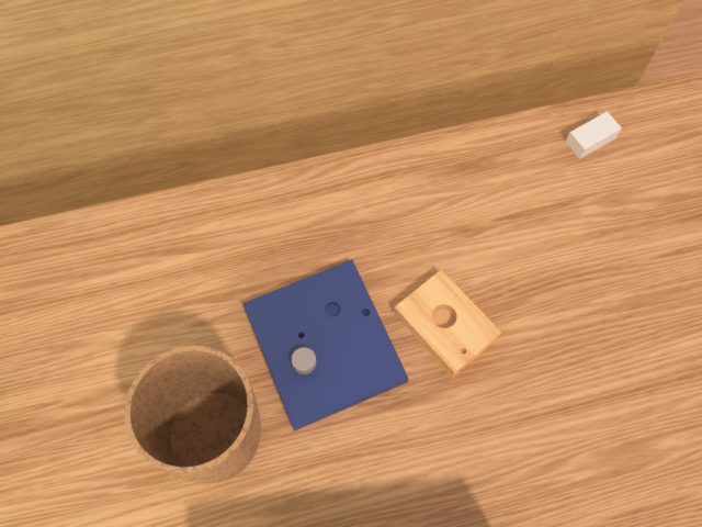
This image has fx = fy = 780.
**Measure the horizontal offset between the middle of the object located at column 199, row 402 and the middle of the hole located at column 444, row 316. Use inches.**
7.5

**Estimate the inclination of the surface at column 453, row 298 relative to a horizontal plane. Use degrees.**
0

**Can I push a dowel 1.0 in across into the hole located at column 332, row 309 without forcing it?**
no

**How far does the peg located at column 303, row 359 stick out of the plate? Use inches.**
0.4

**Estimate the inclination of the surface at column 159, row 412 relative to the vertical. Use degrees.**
5

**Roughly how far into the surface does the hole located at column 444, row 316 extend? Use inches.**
0.4

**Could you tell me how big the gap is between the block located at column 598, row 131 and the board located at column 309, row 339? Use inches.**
8.4

